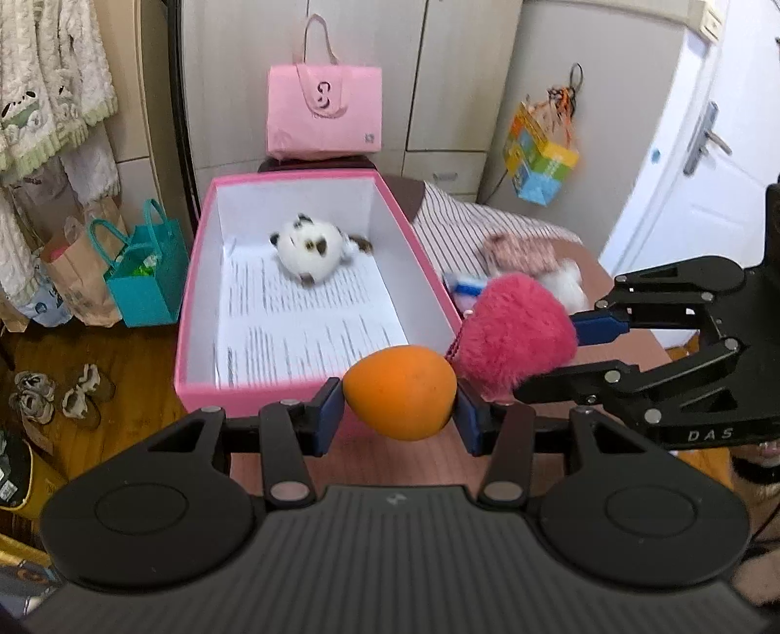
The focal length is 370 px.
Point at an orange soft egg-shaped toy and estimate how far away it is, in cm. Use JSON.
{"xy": [399, 391], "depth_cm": 12.9}
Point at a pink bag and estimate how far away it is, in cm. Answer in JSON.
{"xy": [323, 112], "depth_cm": 86.7}
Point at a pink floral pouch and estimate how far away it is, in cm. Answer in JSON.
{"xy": [525, 252], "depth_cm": 44.8}
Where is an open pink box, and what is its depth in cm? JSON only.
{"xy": [196, 273], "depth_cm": 27.8}
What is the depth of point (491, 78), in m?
1.053
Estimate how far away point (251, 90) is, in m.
0.848
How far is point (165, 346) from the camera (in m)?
1.068
